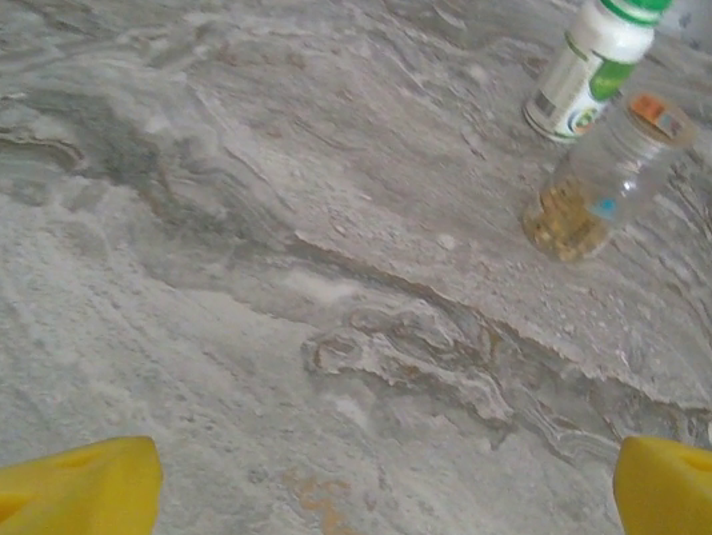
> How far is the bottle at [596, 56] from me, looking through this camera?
I'd say 12.4 inches.
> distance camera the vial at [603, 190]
Roughly 10.2 inches.
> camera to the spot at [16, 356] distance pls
I'd estimate 8.6 inches.
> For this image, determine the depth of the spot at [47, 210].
Depth: 10.1 inches.
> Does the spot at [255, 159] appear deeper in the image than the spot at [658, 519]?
Yes
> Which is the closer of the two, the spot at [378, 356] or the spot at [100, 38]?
That's the spot at [378, 356].
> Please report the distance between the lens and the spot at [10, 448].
That's 7.8 inches.
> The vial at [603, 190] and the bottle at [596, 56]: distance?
Looks like 4.3 inches.
